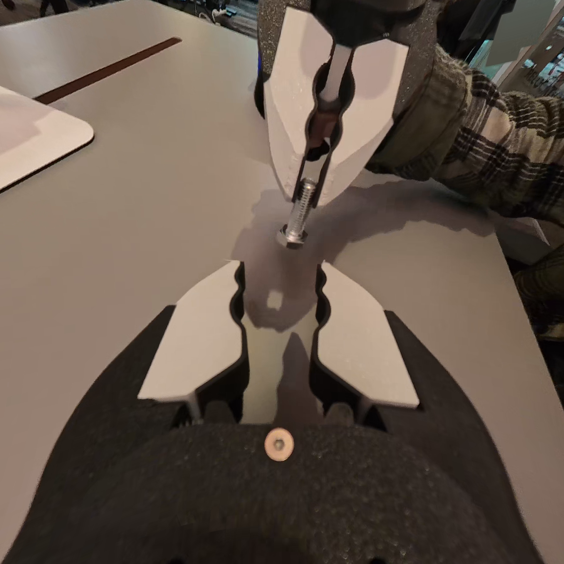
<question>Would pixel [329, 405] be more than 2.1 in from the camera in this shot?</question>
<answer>Yes.</answer>
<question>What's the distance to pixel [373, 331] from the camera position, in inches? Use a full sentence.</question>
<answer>Looking through the camera, pixel [373, 331] is about 3.3 in away.</answer>
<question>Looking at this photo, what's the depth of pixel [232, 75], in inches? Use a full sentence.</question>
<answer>The camera is separated from pixel [232, 75] by 16.4 in.</answer>
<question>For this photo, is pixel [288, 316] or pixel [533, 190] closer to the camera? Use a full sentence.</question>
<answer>Comparing pixel [288, 316] and pixel [533, 190], the smaller distance from the camera belongs to pixel [288, 316].</answer>
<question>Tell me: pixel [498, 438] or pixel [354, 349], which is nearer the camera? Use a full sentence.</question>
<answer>When pixel [498, 438] and pixel [354, 349] are compared by distance to the camera, the closer is pixel [354, 349].</answer>
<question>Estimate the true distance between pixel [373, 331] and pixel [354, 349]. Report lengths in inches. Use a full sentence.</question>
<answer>Pixel [373, 331] and pixel [354, 349] sit about 0.5 in from each other.</answer>
